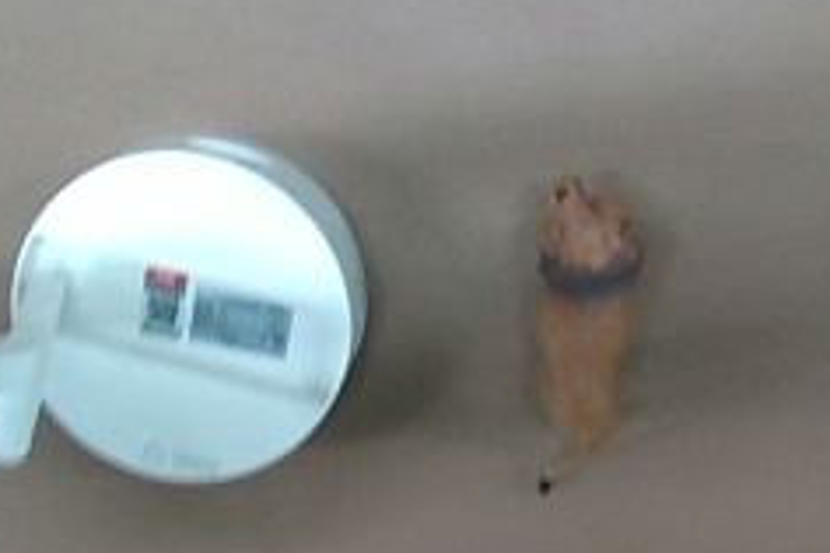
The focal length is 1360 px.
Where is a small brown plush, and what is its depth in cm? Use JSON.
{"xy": [593, 260], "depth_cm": 41.0}
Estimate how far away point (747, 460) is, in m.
0.499
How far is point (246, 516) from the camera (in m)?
0.516
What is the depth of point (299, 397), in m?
0.469
